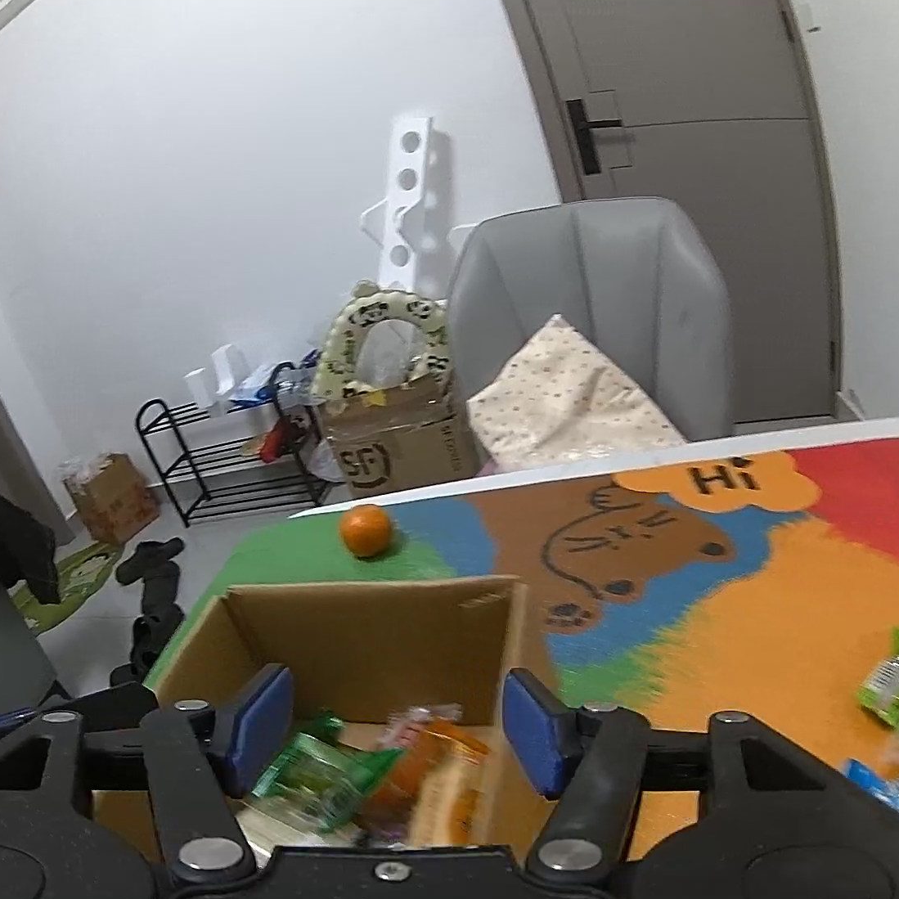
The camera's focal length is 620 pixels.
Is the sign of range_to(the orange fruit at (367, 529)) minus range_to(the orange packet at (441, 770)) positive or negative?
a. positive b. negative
a
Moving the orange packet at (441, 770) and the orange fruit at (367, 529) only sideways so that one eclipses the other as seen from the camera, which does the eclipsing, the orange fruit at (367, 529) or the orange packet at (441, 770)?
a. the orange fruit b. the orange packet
b
